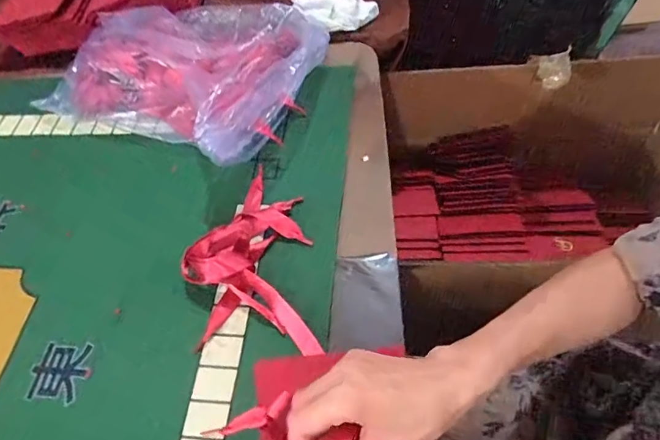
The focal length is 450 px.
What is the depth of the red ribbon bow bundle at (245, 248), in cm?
47.6
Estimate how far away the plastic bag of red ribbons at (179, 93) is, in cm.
60.9
